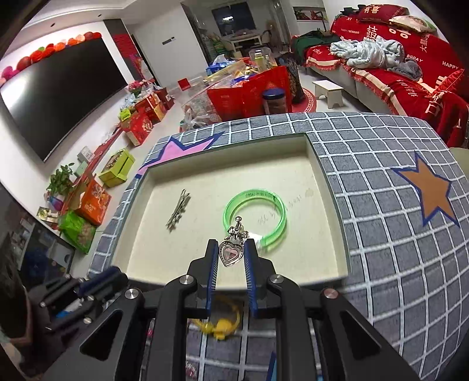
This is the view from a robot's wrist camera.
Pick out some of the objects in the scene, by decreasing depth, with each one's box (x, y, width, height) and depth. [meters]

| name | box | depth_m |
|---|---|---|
| red gift bag | [121, 110, 32, 36] | 1.880 |
| white stool | [312, 80, 32, 29] | 1.151 |
| red gift bag | [207, 66, 85, 55] | 0.596 |
| plastic jar | [262, 88, 25, 27] | 0.588 |
| silver hair clip | [166, 189, 25, 41] | 0.279 |
| green bracelet | [223, 189, 63, 58] | 0.233 |
| white shallow box | [113, 135, 236, 155] | 0.176 |
| yellow hair tie | [191, 295, 49, 45] | 0.147 |
| silver hair clip | [219, 216, 30, 51] | 0.130 |

